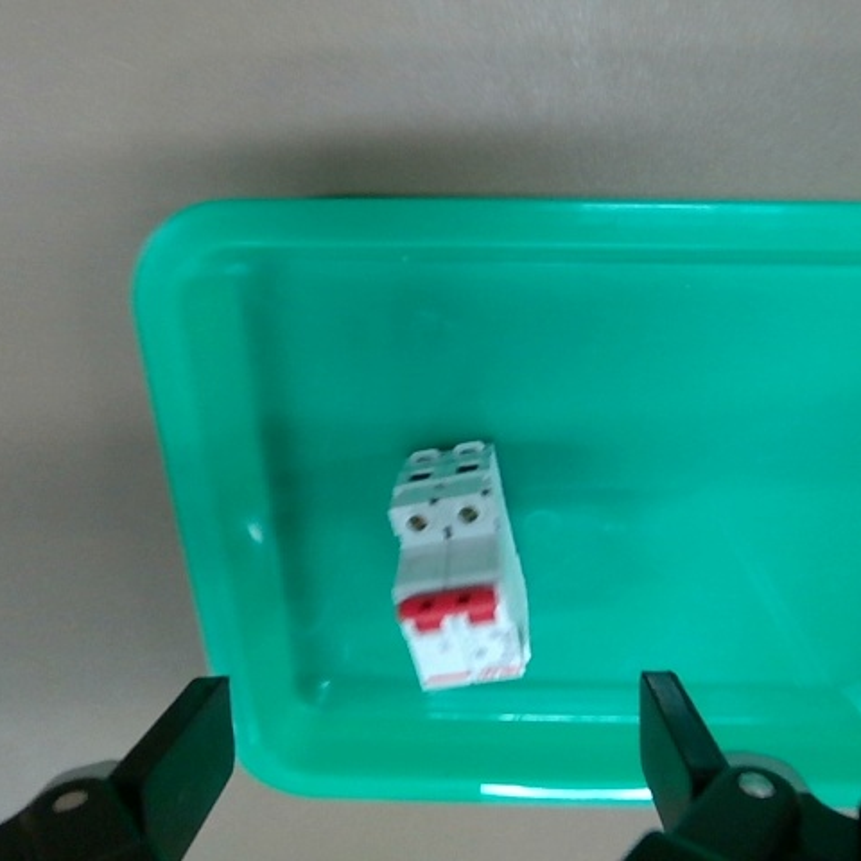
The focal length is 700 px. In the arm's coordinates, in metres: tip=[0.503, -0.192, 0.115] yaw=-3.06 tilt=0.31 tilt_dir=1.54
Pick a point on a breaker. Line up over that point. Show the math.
Breaker: at (458, 569)
Where the gripper would land: (454, 518)
Offset right in the image ≈ 0.002 m
Offset up in the image ≈ -0.010 m
Image right, in the arm's axes = (cos(yaw), sin(yaw)) = (cos(-3.06), sin(-3.06)) = (-0.997, -0.082)
Image up, in the arm's axes = (-sin(yaw), cos(yaw)) = (0.082, -0.997)
Move = offset right * image right + offset up * image up = 0.002 * (-0.997, -0.082) + (-0.010) * (0.082, -0.997) = (-0.003, 0.010) m
Goal = tip + move = (0.503, -0.192) + (-0.003, 0.010) = (0.500, -0.182) m
Distance to move = sqrt((-0.003)^2 + 0.010^2) = 0.010 m
Lined up already (within 0.02 m)? 0.010 < 0.02, so yes
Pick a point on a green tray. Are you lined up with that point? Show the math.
Green tray: at (800, 449)
Where the gripper would land: (454, 518)
Offset right in the image ≈ 0.131 m
Offset up in the image ≈ 0.004 m
Image right, in the arm's axes = (cos(yaw), sin(yaw)) = (cos(-3.06), sin(-3.06)) = (-0.997, -0.082)
Image up, in the arm's axes = (-sin(yaw), cos(yaw)) = (0.082, -0.997)
Move = offset right * image right + offset up * image up = 0.131 * (-0.997, -0.082) + 0.004 * (0.082, -0.997) = (-0.130, -0.015) m
Goal = tip + move = (0.503, -0.192) + (-0.130, -0.015) = (0.373, -0.207) m
Distance to move = sqrt((-0.130)^2 + (-0.015)^2) = 0.131 m
Lined up (within 0.02 m)? 0.131 >= 0.02, so no
